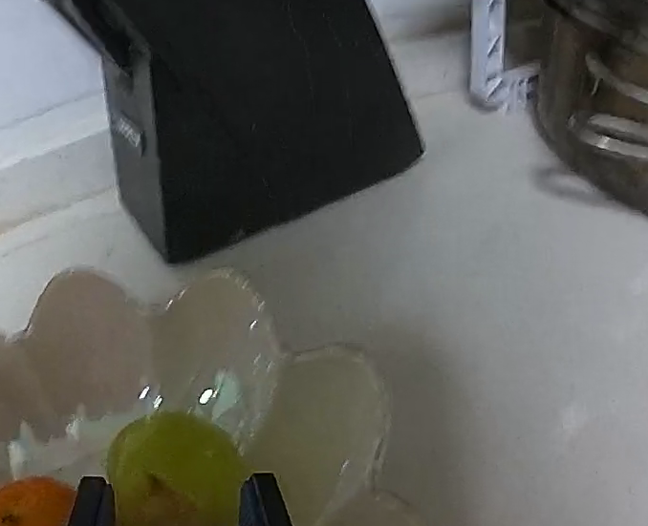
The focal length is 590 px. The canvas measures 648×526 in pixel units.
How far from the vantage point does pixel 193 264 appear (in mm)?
304

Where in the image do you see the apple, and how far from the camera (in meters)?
(172, 460), 0.162 meters

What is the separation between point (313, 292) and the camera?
285 mm

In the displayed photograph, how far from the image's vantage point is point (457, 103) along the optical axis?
42.8 centimetres

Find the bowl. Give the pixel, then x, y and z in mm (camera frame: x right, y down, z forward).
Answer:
(339, 408), at (5, 42, 171)

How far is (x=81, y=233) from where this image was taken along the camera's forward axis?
0.33 m

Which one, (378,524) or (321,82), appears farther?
(321,82)

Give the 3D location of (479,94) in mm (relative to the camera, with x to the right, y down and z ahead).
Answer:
(115, -119, 401)

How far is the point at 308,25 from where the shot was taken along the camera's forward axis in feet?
0.85

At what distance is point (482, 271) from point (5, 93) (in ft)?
0.94

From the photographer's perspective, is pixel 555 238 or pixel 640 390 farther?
pixel 555 238

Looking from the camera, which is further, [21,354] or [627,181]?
[627,181]

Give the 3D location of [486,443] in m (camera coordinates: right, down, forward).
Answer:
(0.067, 0.068, 0.220)

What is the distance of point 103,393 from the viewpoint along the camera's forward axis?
20.9cm

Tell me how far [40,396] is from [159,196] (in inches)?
4.49

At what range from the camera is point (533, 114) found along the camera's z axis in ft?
1.36

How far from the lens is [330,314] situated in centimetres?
27.4

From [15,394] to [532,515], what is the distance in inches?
7.98

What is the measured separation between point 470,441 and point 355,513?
85mm
